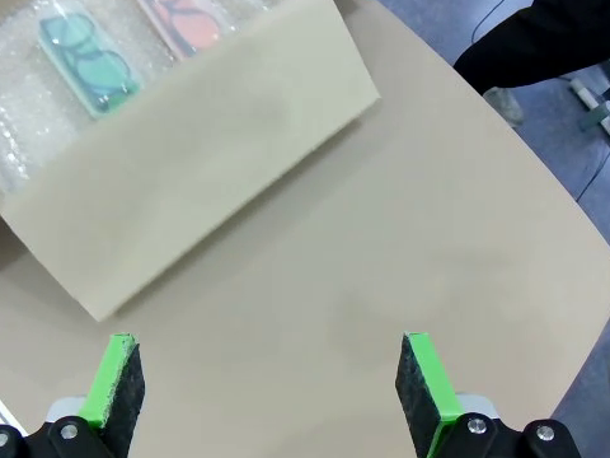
<question>How far into the scene is the spot at pixel column 97, row 176, counting from the camera?</question>
<answer>30.7 cm</answer>
<question>Can you estimate how far the spot at pixel column 159, row 234 is from the spot at pixel column 97, row 176?</question>
<answer>7.0 cm</answer>
<question>At what distance from the camera does the spot at pixel column 338, row 216 appear?</question>
<answer>44.0 cm</answer>
<question>How far apart are the spot at pixel column 538, row 24 and the spot at pixel column 254, row 284 in real space, point to point?</question>
<answer>93.6 cm</answer>
<question>how far away is the spot at pixel column 395, row 302 from the camera in this shot</question>
<answer>43.3 cm</answer>
<question>Could you check which is nearer to the camera, the spot at pixel column 501, row 230 or the spot at pixel column 159, row 234?</question>
<answer>The spot at pixel column 159, row 234</answer>
<question>Is the spot at pixel column 254, row 284 located more distant from the camera compared to the spot at pixel column 538, row 24? Write 1 for yes and 0 for no.</question>
<answer>0</answer>
<question>What's the 3D distance the spot at pixel column 395, row 302 to the spot at pixel column 338, row 216?</question>
<answer>9.9 cm</answer>
